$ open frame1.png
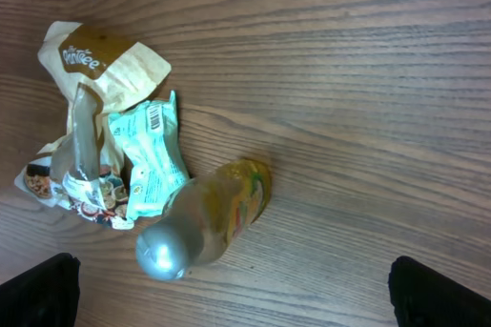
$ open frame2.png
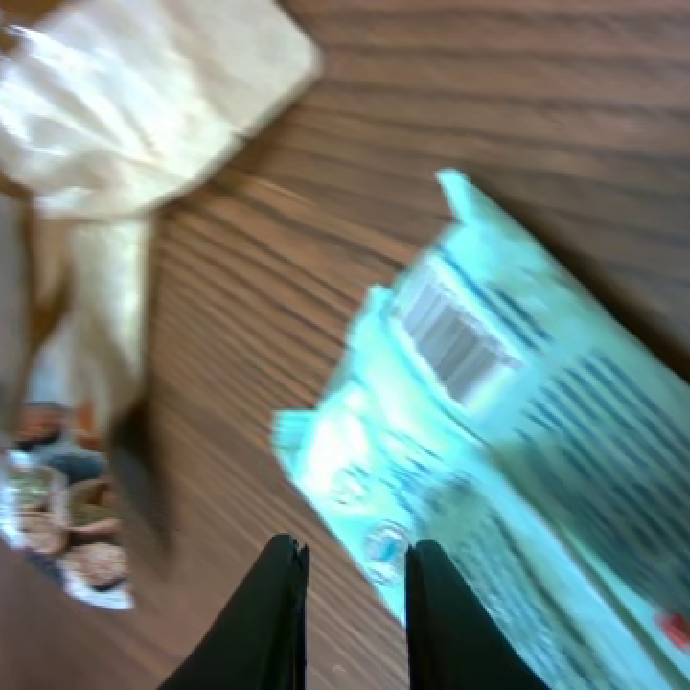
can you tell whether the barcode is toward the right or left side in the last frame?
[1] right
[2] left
1
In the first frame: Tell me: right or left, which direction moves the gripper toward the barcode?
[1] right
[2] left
2
